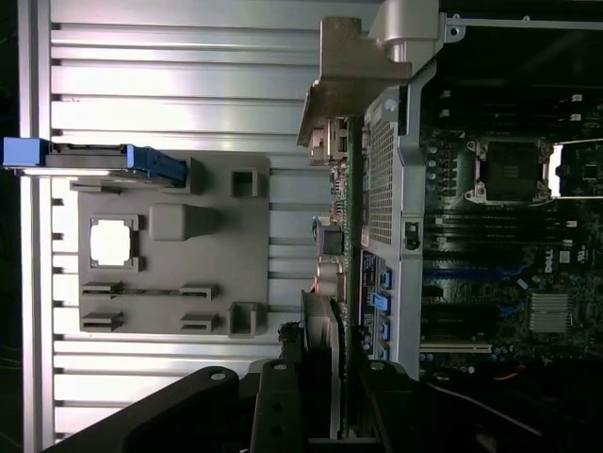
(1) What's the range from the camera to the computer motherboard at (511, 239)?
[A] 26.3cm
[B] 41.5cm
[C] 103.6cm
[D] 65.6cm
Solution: [B]
